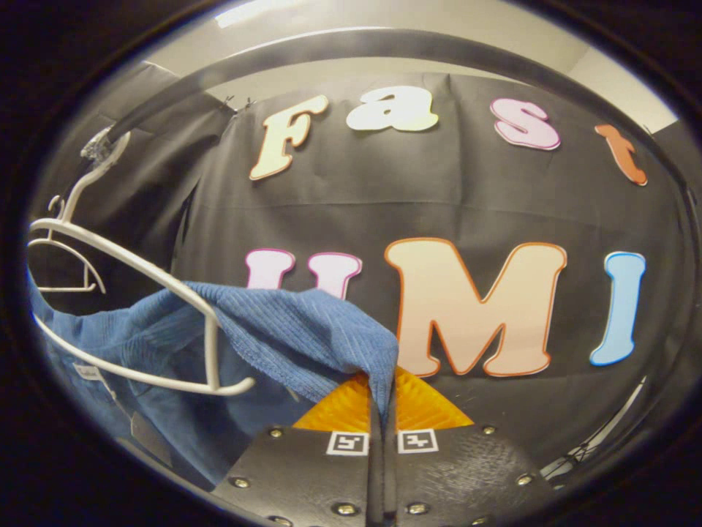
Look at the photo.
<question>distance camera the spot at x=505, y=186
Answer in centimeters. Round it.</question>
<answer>It's roughly 38 centimeters from the lens.</answer>
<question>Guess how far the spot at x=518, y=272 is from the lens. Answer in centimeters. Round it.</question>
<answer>Depth: 34 centimeters.</answer>
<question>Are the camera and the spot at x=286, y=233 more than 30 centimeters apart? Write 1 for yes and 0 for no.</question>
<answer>1</answer>
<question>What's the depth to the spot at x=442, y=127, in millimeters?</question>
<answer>I'd estimate 445 millimeters.</answer>
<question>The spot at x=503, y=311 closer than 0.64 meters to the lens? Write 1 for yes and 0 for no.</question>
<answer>1</answer>
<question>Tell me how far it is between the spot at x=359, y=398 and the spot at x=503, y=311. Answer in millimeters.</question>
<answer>roughly 366 millimeters</answer>
